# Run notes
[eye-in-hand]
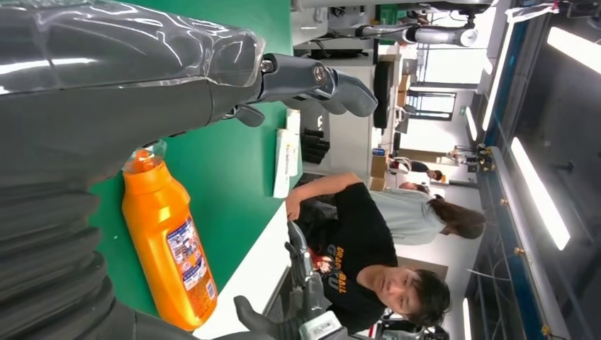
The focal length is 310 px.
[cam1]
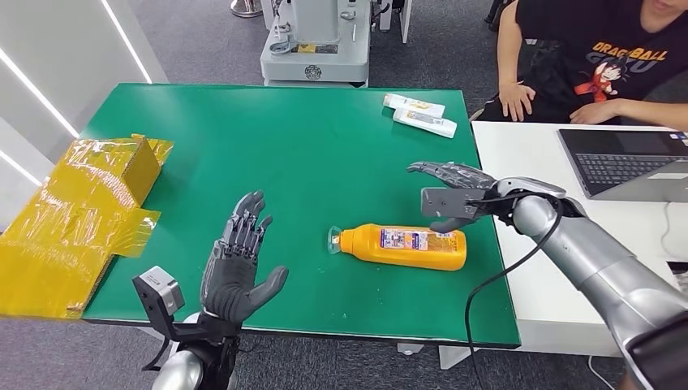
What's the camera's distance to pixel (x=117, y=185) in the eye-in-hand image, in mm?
around 399 millimeters
